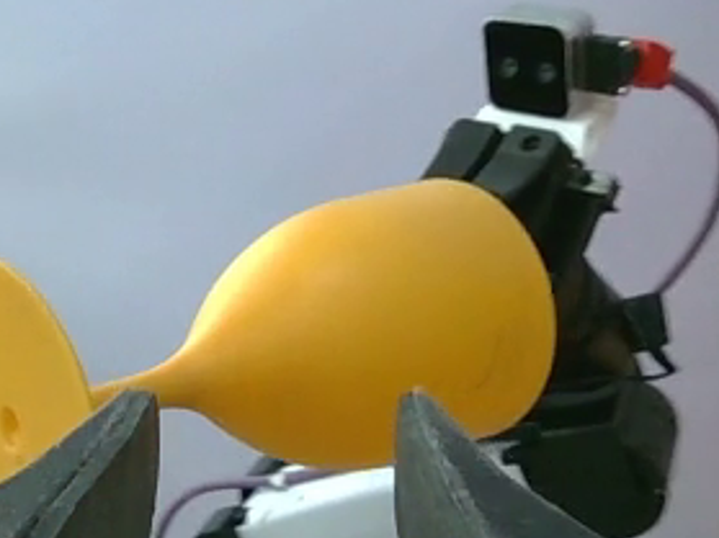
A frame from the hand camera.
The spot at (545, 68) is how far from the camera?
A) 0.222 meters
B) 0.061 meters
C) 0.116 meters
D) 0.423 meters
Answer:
D)
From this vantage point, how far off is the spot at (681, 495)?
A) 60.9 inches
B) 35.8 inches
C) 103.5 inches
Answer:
B)
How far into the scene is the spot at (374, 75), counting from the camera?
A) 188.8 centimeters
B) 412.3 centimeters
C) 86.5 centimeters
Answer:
C)
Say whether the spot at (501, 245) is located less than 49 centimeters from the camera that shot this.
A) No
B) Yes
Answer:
B)
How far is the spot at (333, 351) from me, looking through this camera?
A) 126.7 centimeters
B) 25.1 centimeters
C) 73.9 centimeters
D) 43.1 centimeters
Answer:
B)
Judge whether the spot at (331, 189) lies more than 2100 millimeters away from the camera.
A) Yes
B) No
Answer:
B)
